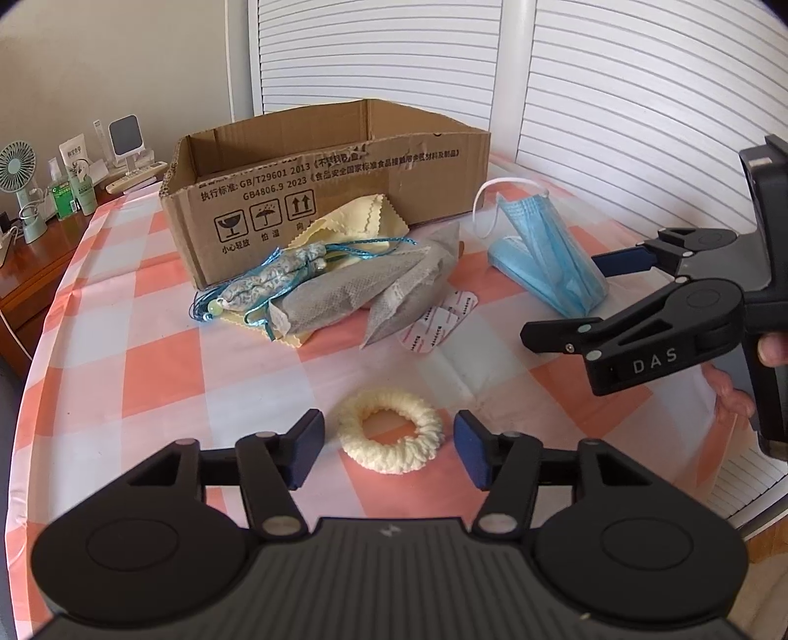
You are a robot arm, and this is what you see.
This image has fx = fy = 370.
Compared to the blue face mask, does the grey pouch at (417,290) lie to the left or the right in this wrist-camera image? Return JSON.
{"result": "left"}
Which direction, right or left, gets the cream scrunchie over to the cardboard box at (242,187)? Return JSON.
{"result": "left"}
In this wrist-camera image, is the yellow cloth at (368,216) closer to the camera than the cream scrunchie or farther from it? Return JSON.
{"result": "farther"}
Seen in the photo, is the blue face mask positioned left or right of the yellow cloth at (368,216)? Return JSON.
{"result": "right"}
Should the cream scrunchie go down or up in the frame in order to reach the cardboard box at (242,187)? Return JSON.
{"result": "up"}
